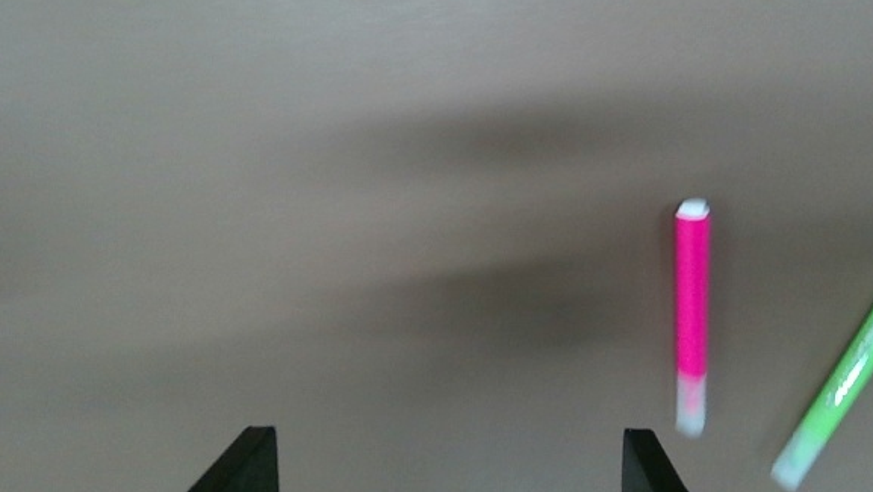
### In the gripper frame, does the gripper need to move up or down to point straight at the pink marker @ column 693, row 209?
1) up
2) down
1

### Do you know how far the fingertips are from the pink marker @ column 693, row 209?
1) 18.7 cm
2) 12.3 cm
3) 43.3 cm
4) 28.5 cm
1

